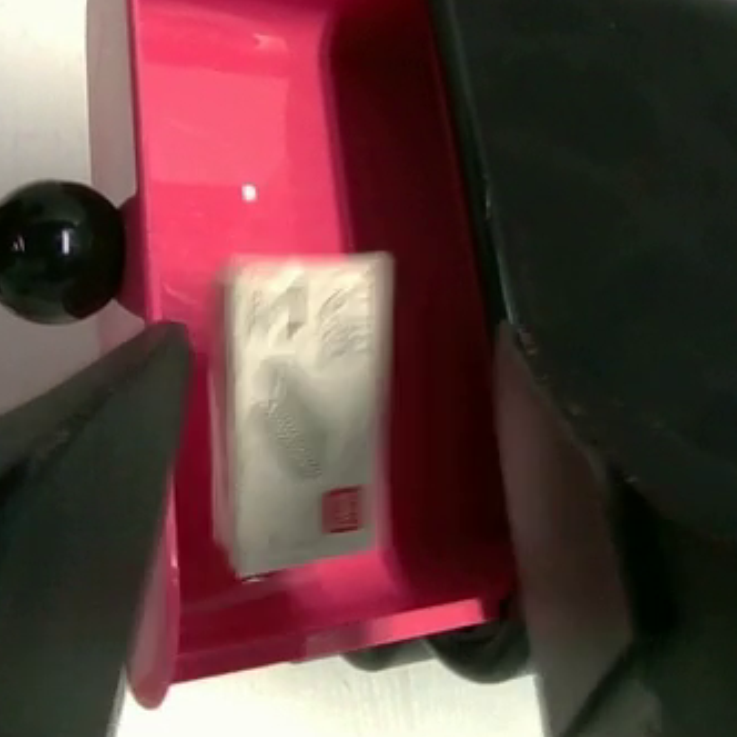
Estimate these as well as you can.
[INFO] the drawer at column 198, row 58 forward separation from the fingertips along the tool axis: 11 centimetres
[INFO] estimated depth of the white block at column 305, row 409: 17 centimetres
